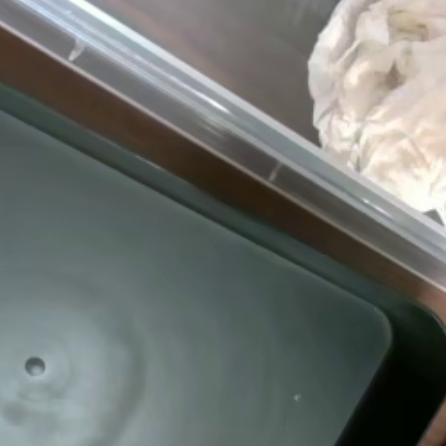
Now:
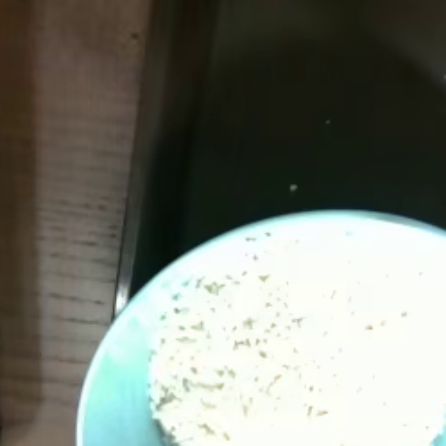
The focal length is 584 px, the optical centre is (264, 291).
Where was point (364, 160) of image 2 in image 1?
out of view
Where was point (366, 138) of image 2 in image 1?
out of view
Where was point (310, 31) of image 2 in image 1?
out of view
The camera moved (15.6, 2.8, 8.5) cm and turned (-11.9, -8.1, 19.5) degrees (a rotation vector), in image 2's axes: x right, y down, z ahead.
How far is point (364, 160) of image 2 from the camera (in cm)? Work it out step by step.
Match in image 1: out of view, so can't triangulate
Estimated depth: about 16.2 cm
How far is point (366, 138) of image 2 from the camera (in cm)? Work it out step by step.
Match in image 1: out of view, so can't triangulate
Estimated depth: about 16.0 cm
